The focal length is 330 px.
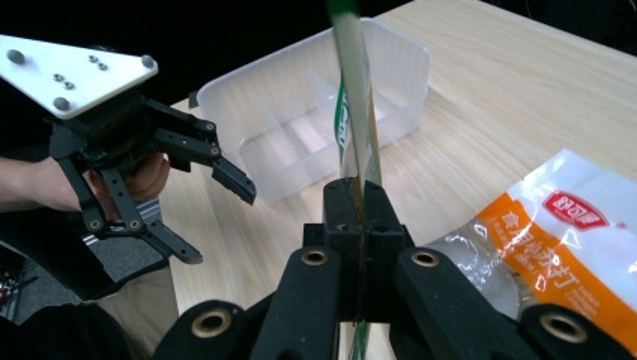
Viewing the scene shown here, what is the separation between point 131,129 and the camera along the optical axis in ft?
0.769

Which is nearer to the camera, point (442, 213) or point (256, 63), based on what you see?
point (442, 213)

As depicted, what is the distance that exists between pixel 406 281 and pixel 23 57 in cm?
22.1

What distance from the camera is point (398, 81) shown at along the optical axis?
0.411 meters

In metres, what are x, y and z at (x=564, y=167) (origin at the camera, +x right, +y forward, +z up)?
(0.198, 0.261, 0.010)

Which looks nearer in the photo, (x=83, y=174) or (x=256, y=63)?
(x=83, y=174)

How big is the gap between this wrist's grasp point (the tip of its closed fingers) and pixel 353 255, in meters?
0.037

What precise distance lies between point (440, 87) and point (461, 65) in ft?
0.189

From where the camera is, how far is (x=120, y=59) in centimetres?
18.9

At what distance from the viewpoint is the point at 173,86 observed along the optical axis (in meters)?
0.987

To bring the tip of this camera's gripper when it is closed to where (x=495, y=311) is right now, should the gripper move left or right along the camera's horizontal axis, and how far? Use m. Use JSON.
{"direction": "right", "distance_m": 0.021}

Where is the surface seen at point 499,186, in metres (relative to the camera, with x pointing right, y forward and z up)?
(0.180, 0.323, -0.007)

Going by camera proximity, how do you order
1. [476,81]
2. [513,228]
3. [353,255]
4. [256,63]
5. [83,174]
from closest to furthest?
[353,255], [83,174], [513,228], [256,63], [476,81]

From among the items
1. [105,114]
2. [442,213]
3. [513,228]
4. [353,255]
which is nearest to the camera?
[353,255]

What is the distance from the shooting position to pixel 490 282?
0.750 feet

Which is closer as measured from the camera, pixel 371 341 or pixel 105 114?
pixel 105 114

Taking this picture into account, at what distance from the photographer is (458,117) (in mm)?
396

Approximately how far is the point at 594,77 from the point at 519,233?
0.284 meters

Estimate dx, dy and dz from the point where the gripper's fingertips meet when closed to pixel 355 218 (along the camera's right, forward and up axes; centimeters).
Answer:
(0.1, -2.8, -0.3)

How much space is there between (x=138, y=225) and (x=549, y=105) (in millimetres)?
437

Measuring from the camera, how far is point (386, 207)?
0.289ft

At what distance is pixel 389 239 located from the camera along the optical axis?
75 millimetres

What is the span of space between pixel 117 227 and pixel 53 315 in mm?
307

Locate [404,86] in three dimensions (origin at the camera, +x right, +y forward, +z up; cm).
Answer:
(10.7, 40.3, 11.6)

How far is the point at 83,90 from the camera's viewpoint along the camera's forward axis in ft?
0.585

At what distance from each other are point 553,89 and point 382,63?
21.0 centimetres

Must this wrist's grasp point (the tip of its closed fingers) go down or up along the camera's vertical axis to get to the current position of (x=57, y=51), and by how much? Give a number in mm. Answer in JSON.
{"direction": "up", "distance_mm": 78}
